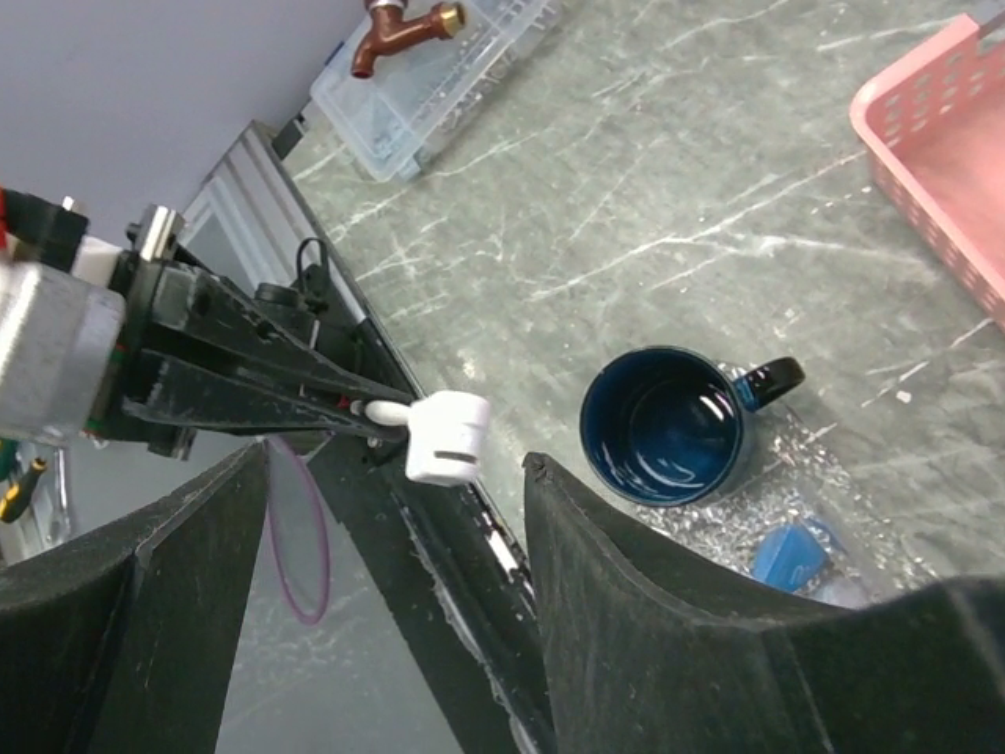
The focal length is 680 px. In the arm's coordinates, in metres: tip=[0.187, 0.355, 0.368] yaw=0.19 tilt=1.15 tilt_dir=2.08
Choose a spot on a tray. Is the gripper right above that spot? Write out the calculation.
Tray: at (961, 113)
Where the gripper would land: (453, 464)
Gap right in the picture ≈ 0.145 m
Gap up in the picture ≈ 0.209 m
Picture right, in the arm's axes = (cos(yaw), sin(yaw)) = (cos(0.19), sin(0.19)) = (0.982, 0.189)
Picture up, in the arm's axes = (-sin(yaw), cos(yaw)) = (-0.189, 0.982)
Move = gap right * picture right + gap up * picture up = 0.145 * (0.982, 0.189) + 0.209 * (-0.189, 0.982) = (0.103, 0.233) m
Goal = tip + move = (0.187, 0.355) + (0.103, 0.233) = (0.290, 0.588) m
Distance to move = sqrt(0.103^2 + 0.233^2) = 0.255 m
Lined up (within 0.02 m)? 0.255 >= 0.02, so no
